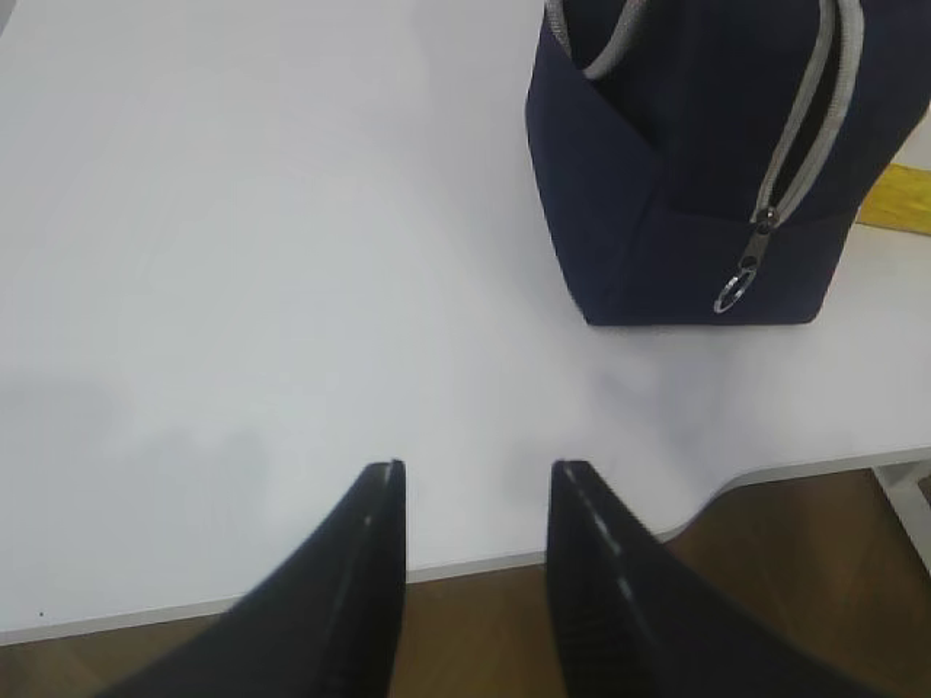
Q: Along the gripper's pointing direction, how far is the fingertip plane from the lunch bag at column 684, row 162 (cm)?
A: 22.0 cm
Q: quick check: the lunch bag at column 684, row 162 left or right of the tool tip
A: right
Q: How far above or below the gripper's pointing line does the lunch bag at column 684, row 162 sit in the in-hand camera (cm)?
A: 3.0 cm up
